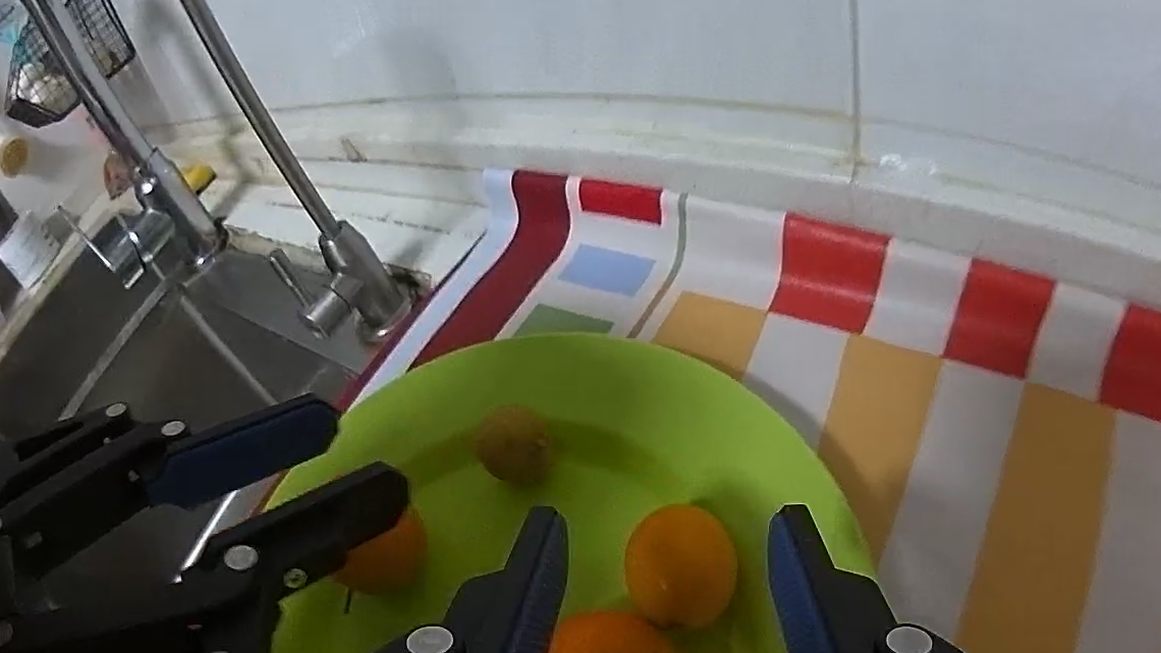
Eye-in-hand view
Would the brown fruit at (x=513, y=437) be narrow enough to fit between fingers spread 0.01 m apart? Answer in JSON.
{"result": false}

Which way must the brown fruit at (x=513, y=437) move to reach the striped cloth at (x=1067, y=474), left or right? Answer in JSON.
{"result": "right"}

